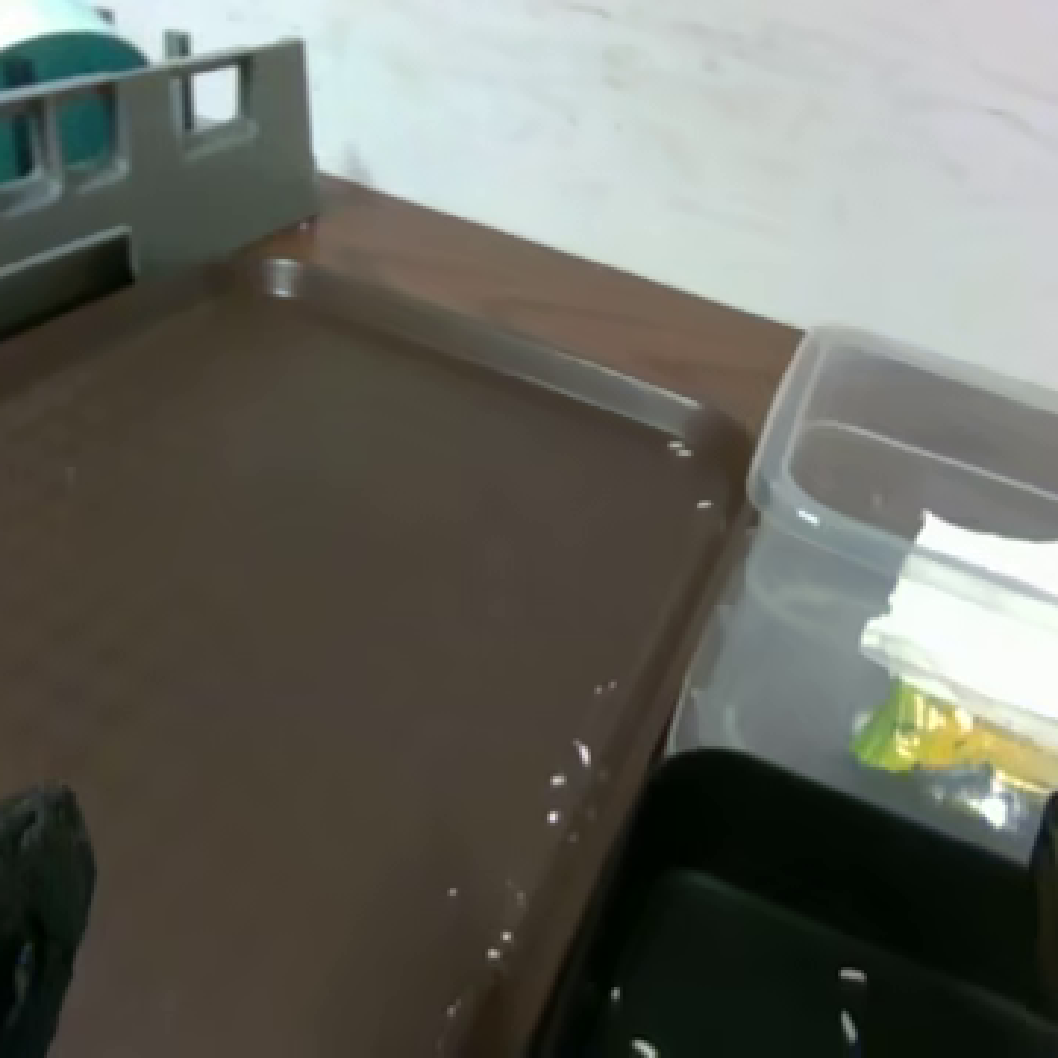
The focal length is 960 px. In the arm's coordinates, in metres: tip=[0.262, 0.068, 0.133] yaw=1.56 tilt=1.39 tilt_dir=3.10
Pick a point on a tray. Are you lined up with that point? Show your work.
Tray: pixel (145, 589)
Where the gripper would land if lowered vertically: below the image
Error right in the image ≈ -0.114 m
Error up in the image ≈ 0.181 m
Image right, in the arm's axes = (cos(yaw), sin(yaw)) = (cos(1.56), sin(1.56)) = (0.011, 1.000)
Image up, in the arm's axes = (-sin(yaw), cos(yaw)) = (-1.000, 0.011)
Move = error right × image right + error up × image up = -0.114 × (0.011, 1.000) + 0.181 × (-1.000, 0.011) = (-0.182, -0.112) m
Target = tip + move = (0.262, 0.068) + (-0.182, -0.112) = (0.080, -0.044) m
Distance to move = √((-0.182)² + (-0.112)²) = 0.214 m
Lined up (within 0.02 m)? 0.214 ≥ 0.02, so no
